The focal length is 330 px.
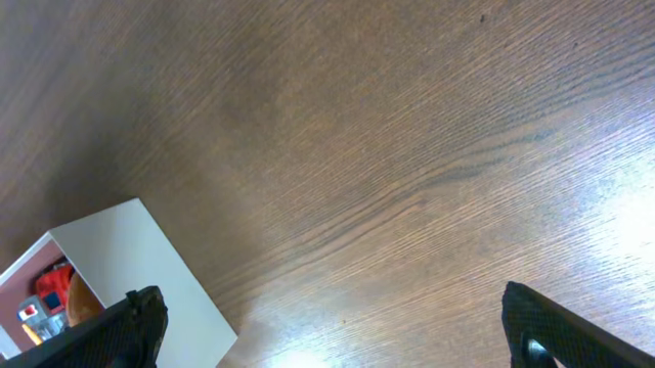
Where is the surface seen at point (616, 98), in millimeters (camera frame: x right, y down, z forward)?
(189, -55, 213)

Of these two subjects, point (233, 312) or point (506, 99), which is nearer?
point (506, 99)

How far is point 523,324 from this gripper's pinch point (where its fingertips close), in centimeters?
5.1

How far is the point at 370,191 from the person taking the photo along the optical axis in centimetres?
27.9

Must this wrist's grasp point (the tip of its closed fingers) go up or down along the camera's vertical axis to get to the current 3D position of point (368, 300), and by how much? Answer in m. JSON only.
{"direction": "down", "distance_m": 0.073}

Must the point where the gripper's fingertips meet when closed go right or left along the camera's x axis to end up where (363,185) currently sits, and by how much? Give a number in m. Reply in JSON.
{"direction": "right", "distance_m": 0.033}

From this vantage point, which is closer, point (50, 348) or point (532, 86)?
point (50, 348)

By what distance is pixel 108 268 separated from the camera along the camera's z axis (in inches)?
11.62

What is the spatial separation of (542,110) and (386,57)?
0.378 feet

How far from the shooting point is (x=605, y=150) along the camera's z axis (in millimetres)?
222

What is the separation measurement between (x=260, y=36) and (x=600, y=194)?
28.1cm

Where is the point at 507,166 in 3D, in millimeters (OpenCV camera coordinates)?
(134, -12, 243)

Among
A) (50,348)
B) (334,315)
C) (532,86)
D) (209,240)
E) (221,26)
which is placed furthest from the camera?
(209,240)

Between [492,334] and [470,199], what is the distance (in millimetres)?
122

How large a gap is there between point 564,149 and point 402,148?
0.363ft

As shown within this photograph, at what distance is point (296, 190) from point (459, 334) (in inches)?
7.51

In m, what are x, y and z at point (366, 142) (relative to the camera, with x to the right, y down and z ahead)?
(0.034, -0.033, 0.269)

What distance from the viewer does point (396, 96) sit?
0.25 metres

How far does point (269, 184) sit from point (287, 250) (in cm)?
6.7

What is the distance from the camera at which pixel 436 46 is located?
23.7cm

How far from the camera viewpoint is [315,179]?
29.1cm

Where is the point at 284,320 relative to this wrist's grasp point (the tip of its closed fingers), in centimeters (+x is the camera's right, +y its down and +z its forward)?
(-4.2, 10.7, 24.7)

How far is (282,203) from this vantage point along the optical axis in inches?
12.06

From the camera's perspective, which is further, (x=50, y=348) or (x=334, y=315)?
(x=334, y=315)

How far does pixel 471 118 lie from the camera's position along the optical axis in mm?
242

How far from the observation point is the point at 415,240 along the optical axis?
278 mm

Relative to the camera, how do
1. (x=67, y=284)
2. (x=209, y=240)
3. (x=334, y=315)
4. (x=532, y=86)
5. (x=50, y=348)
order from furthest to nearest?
1. (x=67, y=284)
2. (x=209, y=240)
3. (x=334, y=315)
4. (x=532, y=86)
5. (x=50, y=348)
